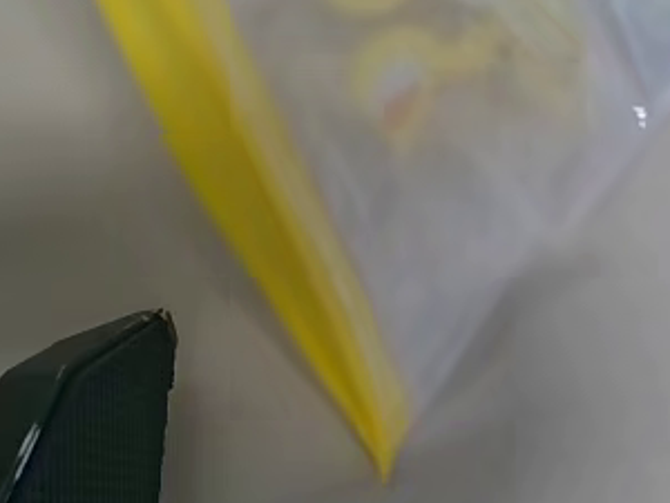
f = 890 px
which one is more distant the surface at (271, 267) or the surface at (52, 381)
The surface at (271, 267)
Which lies at a shorter distance from the camera: the surface at (217, 278) or the surface at (135, 407)?
The surface at (135, 407)
Compute the depth of the surface at (52, 195) in camera coordinates.
Around 107 mm
Please compute the straight-line distance between the surface at (52, 381) and the surface at (242, 495).
Around 37 mm
